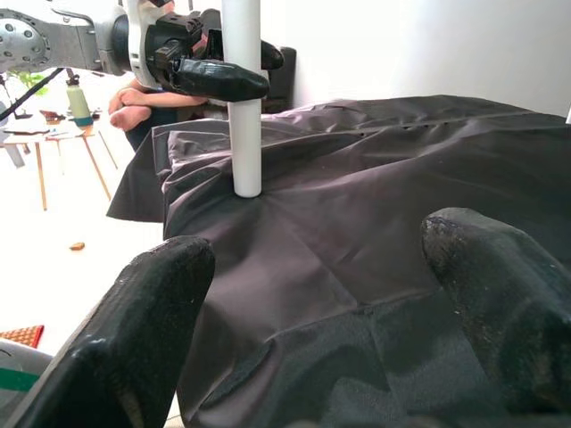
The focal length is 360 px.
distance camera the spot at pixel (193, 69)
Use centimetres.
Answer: 25.4 centimetres
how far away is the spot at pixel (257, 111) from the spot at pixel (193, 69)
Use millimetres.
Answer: 56 millimetres
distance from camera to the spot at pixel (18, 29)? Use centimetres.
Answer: 27.2 centimetres
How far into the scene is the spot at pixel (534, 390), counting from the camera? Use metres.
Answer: 0.062 metres
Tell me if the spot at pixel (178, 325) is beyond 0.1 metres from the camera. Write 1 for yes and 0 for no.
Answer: 0
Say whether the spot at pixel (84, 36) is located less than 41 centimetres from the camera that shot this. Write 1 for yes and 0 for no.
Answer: 1
